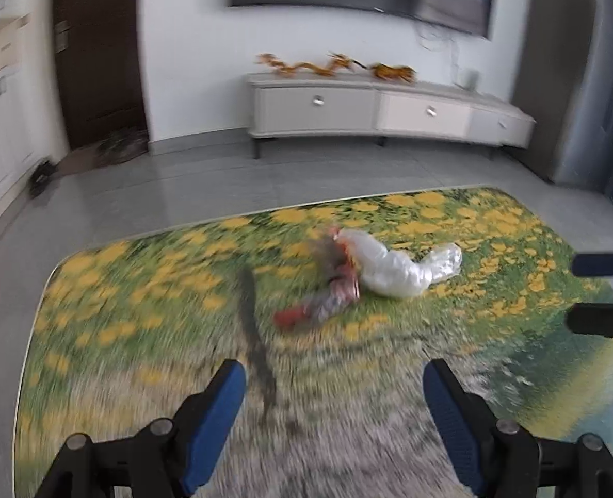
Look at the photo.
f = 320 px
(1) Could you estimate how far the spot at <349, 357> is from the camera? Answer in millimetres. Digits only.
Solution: 197
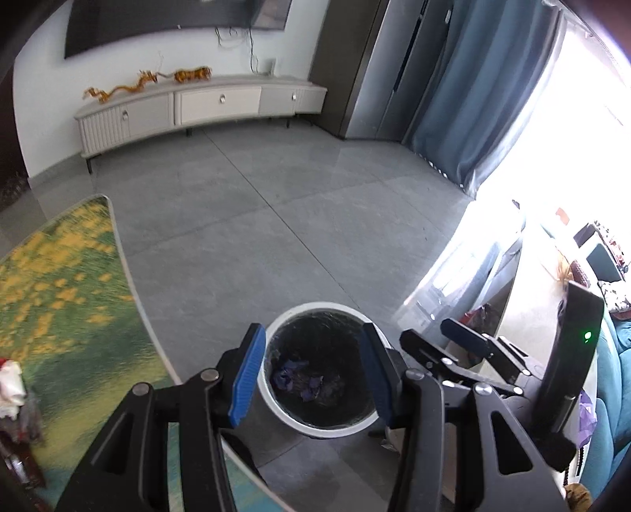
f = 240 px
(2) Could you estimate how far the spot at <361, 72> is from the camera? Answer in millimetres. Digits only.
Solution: 1313
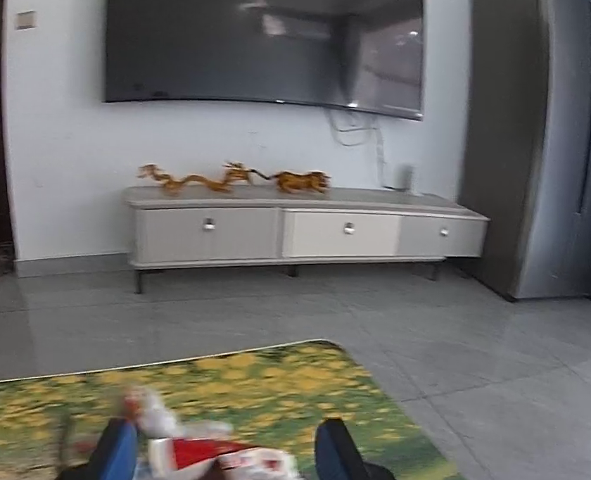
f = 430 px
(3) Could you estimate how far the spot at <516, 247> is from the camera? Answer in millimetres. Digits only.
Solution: 2068
